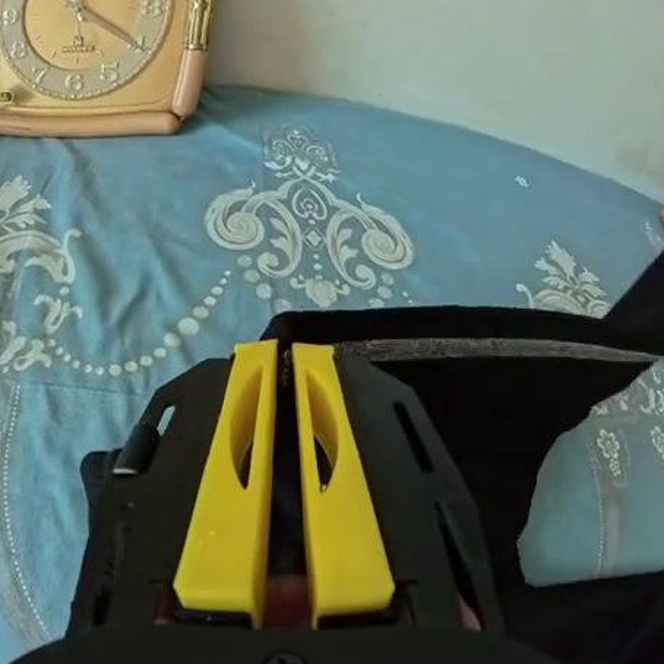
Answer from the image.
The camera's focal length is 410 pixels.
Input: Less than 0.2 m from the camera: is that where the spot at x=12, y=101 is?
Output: nope
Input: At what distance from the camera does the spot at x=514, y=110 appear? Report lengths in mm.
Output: 695 mm
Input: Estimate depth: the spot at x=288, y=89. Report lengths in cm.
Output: 63.9 cm
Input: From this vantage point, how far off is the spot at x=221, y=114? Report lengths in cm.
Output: 56.0 cm
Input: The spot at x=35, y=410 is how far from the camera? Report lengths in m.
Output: 0.288 m
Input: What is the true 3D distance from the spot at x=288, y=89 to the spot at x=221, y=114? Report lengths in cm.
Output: 14.9 cm
